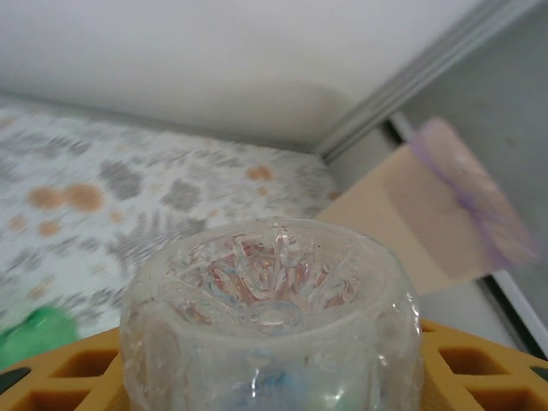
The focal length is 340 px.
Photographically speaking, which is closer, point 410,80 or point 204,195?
point 204,195

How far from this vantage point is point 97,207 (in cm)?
40.4

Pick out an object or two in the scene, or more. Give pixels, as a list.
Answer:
- clear bottle [272, 300]

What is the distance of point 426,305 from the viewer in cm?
86.0

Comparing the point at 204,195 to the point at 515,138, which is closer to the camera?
the point at 204,195

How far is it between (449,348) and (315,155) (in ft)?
2.969

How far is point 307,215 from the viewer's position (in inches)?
28.19

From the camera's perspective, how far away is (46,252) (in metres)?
0.342

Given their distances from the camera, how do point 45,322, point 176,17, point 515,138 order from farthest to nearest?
point 515,138 → point 176,17 → point 45,322

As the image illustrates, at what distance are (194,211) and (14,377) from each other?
0.450 m

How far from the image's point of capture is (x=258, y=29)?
529 mm

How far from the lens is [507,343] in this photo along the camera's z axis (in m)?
0.751

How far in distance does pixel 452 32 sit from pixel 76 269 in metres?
0.853

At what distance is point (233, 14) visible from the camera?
0.486 m

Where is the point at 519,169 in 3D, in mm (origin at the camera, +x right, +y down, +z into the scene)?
(534, -77, 716)

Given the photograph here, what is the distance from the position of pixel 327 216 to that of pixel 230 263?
1.700 feet

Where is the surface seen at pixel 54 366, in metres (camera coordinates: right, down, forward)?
(-0.042, 0.031, 0.065)

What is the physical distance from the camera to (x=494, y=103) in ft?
2.424
